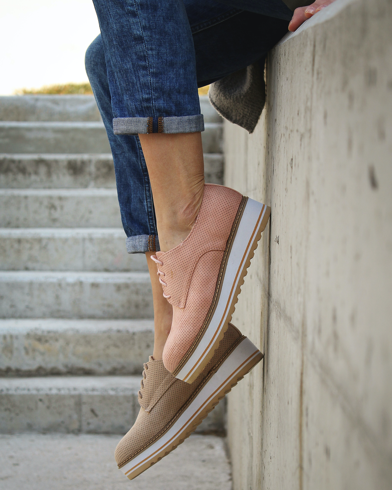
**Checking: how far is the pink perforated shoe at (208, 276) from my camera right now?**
33.0 in

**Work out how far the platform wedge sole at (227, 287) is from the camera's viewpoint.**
33.1 in

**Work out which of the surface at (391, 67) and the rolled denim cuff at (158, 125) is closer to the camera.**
the surface at (391, 67)

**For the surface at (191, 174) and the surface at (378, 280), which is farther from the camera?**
the surface at (191, 174)

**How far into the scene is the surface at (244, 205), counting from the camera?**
33.5 in

